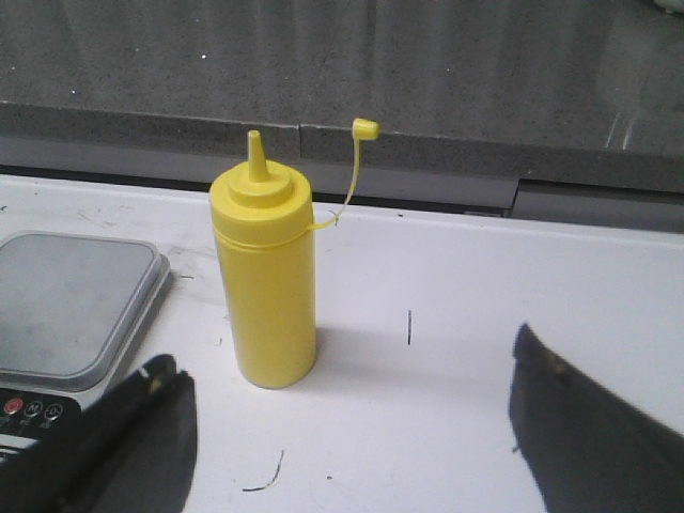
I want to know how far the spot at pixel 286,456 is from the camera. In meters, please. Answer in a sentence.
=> In this image, the depth of the spot at pixel 286,456 is roughly 0.358 m.
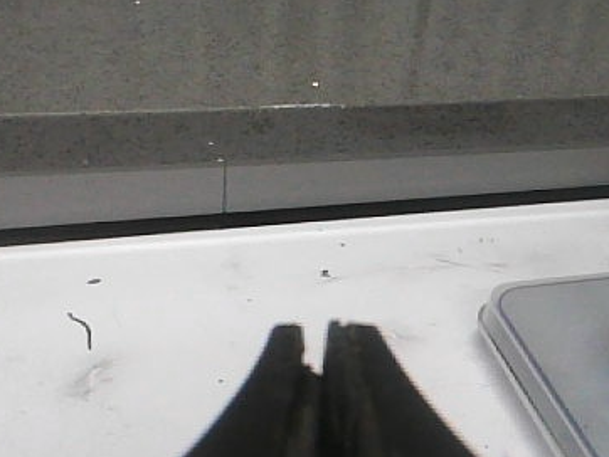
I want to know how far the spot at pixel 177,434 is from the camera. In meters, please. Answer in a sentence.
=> In this image, the depth of the spot at pixel 177,434 is roughly 0.428 m.
